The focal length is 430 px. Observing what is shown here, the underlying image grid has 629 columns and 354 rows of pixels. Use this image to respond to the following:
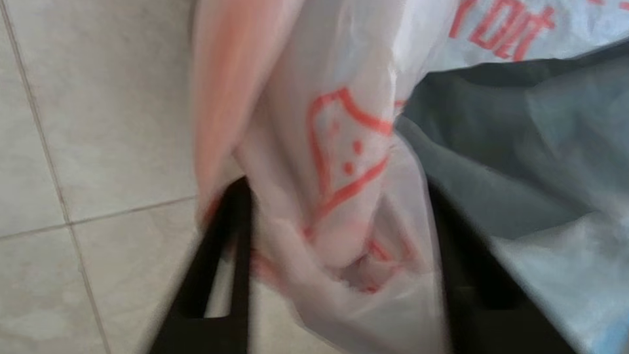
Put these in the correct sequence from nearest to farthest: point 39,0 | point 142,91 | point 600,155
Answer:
point 600,155, point 39,0, point 142,91

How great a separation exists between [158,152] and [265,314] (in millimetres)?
221

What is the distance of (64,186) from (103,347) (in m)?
0.165

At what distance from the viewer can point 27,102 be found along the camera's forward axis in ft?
1.021

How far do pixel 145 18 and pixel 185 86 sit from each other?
0.058 m

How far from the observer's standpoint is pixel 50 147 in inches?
12.80

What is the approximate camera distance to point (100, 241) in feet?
1.185

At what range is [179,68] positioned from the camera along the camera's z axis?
0.352 meters

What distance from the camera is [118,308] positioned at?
0.386m

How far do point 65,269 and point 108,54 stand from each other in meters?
0.184

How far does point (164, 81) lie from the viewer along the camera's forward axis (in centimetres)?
35.0

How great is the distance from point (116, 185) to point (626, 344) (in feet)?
3.573

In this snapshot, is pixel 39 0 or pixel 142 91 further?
pixel 142 91

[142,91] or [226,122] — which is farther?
[142,91]

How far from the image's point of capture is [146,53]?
338 mm

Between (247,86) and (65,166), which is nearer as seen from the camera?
(247,86)

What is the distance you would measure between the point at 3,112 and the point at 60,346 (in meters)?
0.213

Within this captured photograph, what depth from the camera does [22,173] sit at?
321 millimetres

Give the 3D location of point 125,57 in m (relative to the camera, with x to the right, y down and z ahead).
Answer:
(-0.148, -0.093, 0.332)

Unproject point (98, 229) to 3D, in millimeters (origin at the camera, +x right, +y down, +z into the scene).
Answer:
(-186, 45, 358)

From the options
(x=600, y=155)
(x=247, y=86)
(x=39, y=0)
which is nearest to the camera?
(x=247, y=86)

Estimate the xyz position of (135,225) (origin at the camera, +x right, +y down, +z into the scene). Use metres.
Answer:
(-0.159, 0.042, 0.372)

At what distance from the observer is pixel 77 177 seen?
0.340 m
